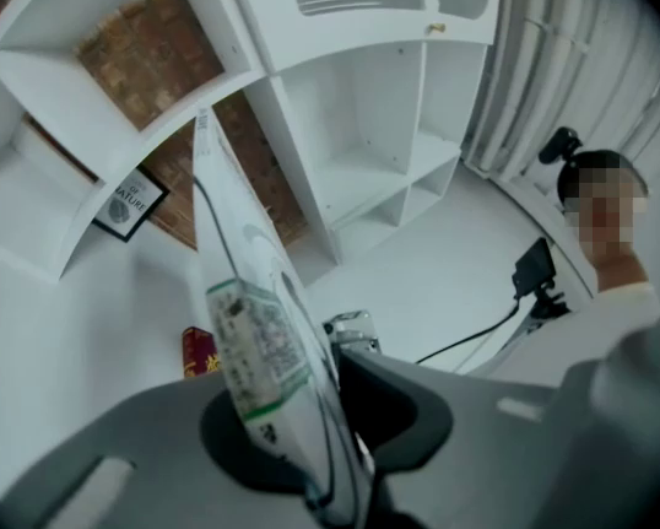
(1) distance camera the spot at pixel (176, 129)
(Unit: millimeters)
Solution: Around 157 millimeters
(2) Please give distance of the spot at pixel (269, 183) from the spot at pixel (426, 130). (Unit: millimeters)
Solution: Around 685 millimeters
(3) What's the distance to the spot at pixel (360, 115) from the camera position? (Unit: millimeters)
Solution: Around 527 millimeters
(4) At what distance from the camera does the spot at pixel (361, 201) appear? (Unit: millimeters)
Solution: Around 544 millimeters
